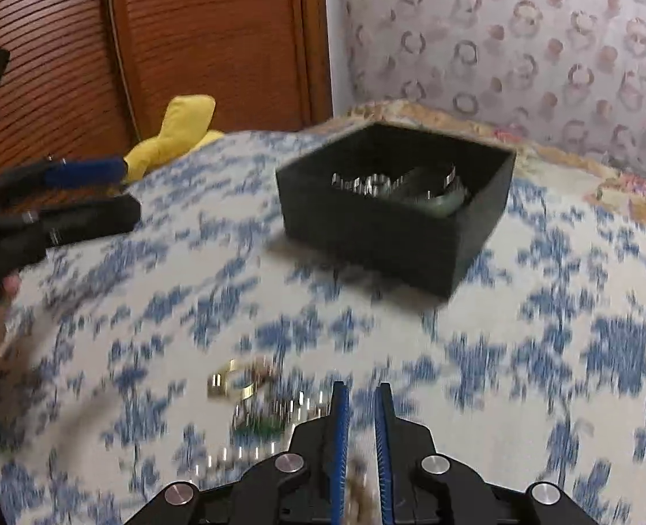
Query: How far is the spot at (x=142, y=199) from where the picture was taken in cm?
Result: 37.9 cm
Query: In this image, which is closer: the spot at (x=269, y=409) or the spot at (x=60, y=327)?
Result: The spot at (x=269, y=409)
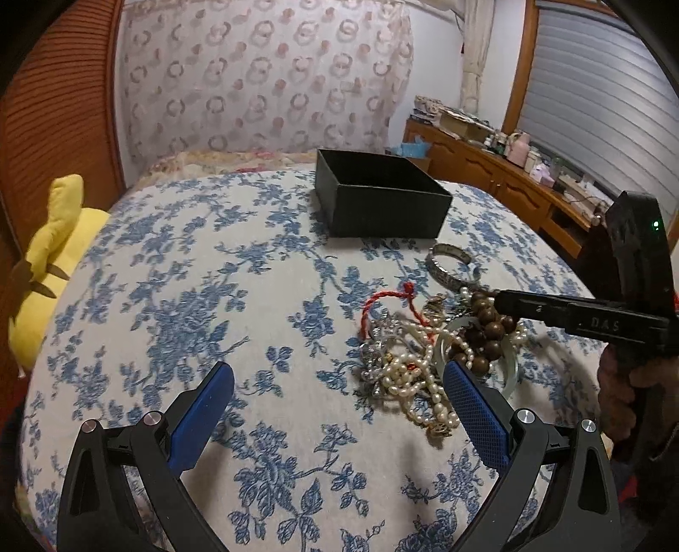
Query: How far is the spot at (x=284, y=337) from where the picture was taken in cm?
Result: 16.7 cm
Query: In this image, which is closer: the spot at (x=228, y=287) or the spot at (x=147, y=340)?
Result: The spot at (x=147, y=340)
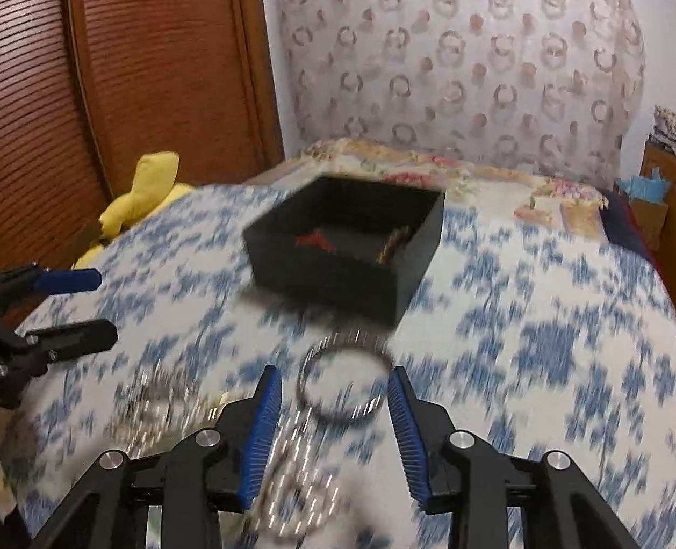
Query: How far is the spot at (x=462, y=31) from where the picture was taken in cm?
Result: 144.1 cm
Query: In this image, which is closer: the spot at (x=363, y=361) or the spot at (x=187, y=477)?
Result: The spot at (x=187, y=477)
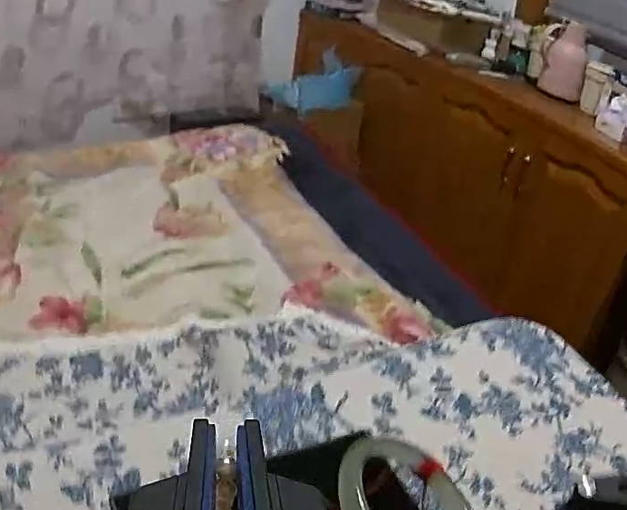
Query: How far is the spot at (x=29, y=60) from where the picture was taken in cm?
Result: 164.7 cm
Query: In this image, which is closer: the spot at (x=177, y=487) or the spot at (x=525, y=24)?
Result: The spot at (x=177, y=487)
